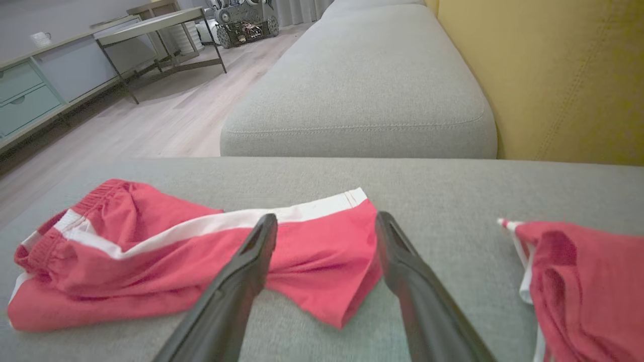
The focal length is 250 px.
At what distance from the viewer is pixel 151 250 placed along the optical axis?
191 millimetres

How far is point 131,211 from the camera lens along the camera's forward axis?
219 mm

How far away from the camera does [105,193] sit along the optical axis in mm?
235

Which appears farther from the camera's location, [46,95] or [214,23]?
[214,23]

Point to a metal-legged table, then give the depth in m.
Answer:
[151, 22], 1.578 m

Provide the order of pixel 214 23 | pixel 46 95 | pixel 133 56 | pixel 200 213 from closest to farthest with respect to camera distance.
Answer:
pixel 200 213 → pixel 46 95 → pixel 133 56 → pixel 214 23

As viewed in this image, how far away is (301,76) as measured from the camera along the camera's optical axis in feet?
1.91

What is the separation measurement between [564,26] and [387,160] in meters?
0.28

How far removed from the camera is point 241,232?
214mm

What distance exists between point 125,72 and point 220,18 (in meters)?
1.20

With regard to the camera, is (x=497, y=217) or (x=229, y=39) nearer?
(x=497, y=217)

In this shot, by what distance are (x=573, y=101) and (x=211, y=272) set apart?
1.539 feet

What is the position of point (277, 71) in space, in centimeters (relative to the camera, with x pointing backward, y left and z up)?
(-66.6, 12.0, 35.0)

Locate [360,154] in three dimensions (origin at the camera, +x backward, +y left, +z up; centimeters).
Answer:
(-45.5, -7.0, 8.6)

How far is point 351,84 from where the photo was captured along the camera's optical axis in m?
0.51

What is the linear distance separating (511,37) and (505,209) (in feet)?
1.28

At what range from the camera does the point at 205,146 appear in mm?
1186

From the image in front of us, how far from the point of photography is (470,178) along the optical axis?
0.26 metres
